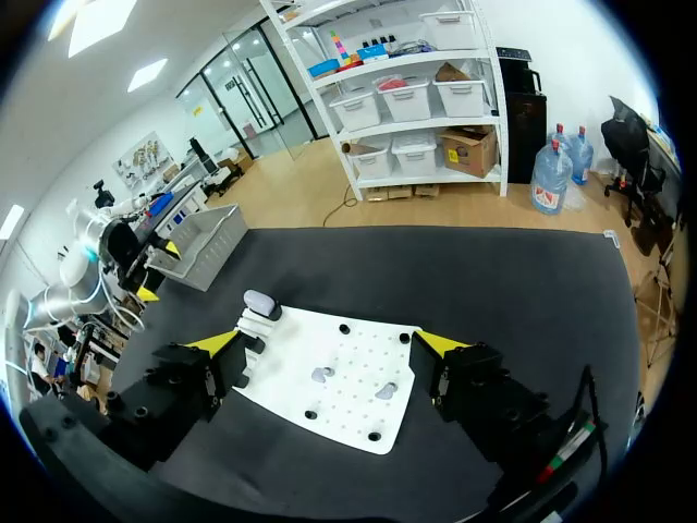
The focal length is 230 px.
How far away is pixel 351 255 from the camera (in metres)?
0.391

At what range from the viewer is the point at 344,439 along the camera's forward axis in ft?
0.635

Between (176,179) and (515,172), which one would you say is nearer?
(515,172)

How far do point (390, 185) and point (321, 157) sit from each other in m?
1.383

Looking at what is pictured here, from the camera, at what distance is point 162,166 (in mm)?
3216

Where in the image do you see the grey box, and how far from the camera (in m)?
(208, 245), 0.482 m

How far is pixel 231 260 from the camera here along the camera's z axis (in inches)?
20.83

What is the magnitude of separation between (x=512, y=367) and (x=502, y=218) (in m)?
1.373

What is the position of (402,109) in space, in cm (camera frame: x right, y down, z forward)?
(39.7, -85.4, 112.7)

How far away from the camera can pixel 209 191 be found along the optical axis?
11.269 feet

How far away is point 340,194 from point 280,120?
225.3 centimetres

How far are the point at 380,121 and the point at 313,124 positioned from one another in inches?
95.14

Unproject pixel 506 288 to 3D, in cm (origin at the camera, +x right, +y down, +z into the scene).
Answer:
(22.6, 4.5, 24.0)

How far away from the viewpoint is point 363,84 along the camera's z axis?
1.447 m

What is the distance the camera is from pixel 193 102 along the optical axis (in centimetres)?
320.7

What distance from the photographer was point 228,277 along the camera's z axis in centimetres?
49.0

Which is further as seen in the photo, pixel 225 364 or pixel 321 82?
pixel 321 82

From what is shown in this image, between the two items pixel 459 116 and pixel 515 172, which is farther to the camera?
pixel 515 172
